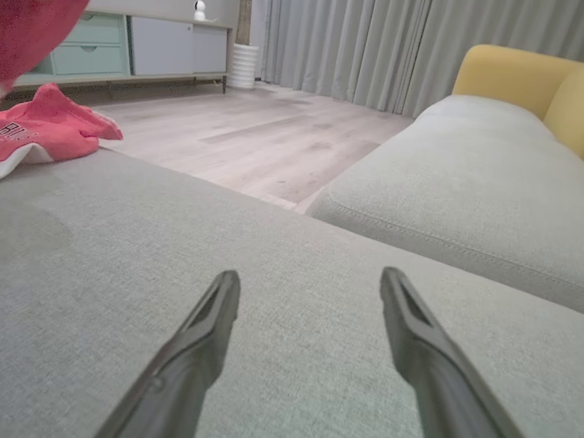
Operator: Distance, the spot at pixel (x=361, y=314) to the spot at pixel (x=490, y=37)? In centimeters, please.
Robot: Estimated: 354.0cm.
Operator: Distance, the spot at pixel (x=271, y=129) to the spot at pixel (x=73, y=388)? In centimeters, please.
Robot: Estimated: 213.2cm.
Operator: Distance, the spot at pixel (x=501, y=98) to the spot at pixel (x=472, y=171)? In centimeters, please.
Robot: Estimated: 210.7cm.
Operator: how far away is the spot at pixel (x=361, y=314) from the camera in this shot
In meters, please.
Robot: Approximately 0.215m.
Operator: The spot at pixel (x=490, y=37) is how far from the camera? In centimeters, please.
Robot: Its depth is about 294.8cm.
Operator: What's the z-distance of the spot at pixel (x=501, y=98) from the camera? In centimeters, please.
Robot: About 229.1cm from the camera.
